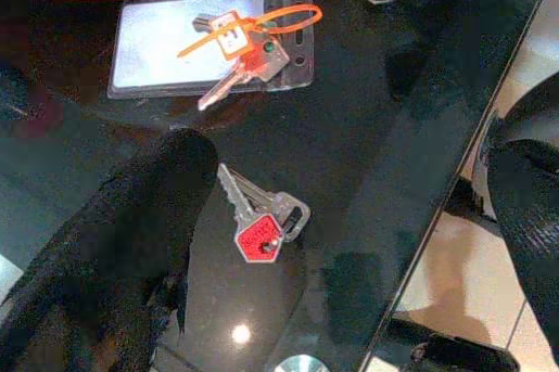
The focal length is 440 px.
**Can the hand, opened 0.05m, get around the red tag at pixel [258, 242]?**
yes

